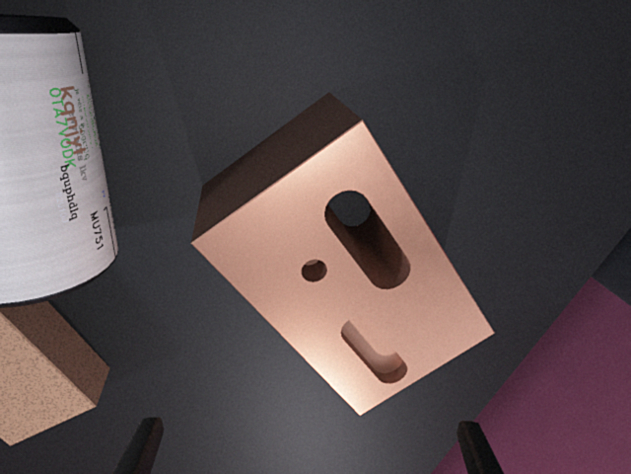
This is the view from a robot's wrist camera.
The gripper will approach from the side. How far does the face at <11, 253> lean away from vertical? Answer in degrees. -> 73
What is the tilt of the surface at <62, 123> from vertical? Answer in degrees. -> 31
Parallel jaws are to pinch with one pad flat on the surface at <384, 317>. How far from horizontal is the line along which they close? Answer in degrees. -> 90
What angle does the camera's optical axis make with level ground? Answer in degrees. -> 62
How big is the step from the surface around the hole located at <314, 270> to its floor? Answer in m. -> 0.016
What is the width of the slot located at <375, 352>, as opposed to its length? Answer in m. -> 0.017
